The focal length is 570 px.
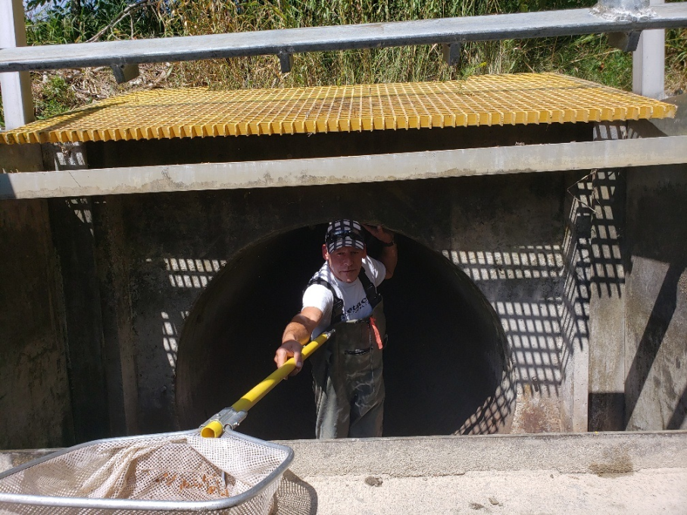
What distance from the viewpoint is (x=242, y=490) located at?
2256 mm

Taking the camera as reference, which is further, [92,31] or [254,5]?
[92,31]

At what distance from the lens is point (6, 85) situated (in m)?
4.56

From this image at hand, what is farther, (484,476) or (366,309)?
(366,309)

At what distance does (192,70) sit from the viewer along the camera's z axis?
25.1 ft

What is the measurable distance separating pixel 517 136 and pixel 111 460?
362 centimetres

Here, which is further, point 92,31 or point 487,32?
point 92,31

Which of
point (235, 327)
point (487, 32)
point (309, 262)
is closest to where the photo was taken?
point (487, 32)

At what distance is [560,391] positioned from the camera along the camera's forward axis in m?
5.01

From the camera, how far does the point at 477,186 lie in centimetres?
477

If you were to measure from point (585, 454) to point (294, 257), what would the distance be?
6.63 metres

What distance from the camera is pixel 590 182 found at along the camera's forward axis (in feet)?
15.1

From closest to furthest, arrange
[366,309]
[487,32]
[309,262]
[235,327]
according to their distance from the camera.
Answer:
1. [487,32]
2. [366,309]
3. [235,327]
4. [309,262]

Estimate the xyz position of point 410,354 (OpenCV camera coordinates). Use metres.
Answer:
(0.90, 1.29, 7.69)

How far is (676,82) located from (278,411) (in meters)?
5.88

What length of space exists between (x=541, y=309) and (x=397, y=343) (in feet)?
10.9

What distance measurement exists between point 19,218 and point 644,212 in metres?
4.63

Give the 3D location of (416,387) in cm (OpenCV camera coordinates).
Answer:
(92, 163, 721)

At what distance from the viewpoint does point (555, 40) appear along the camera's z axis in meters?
7.84

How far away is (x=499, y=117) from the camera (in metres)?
3.49

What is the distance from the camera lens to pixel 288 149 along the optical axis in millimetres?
4570

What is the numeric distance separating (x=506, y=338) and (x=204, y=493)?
3224 mm

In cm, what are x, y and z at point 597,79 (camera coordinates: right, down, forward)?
(316, -222, 715)
